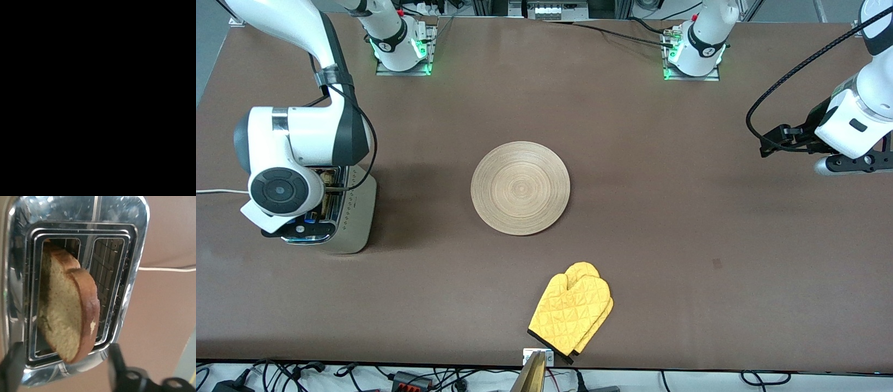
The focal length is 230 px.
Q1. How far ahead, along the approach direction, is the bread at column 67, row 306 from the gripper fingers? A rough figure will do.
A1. 5 cm along the approach axis.

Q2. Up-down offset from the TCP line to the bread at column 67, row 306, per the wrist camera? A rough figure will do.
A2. Around 2 cm up, I think.

